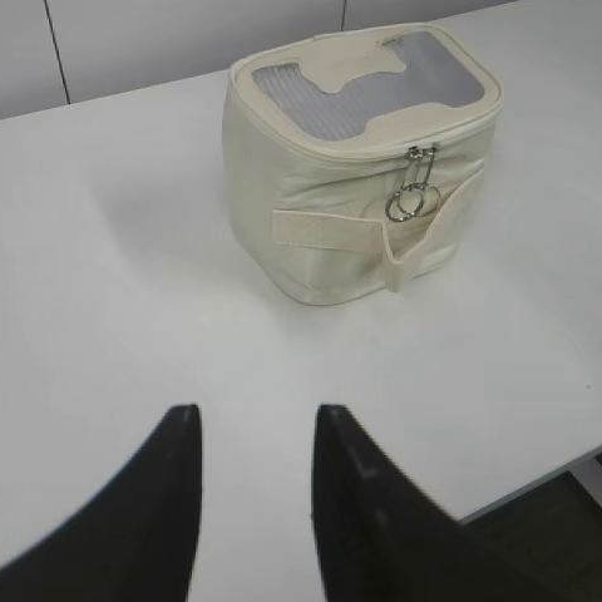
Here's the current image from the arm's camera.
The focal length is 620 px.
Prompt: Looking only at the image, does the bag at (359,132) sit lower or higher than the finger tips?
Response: higher

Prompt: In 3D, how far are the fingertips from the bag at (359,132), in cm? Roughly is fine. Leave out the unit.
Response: 31

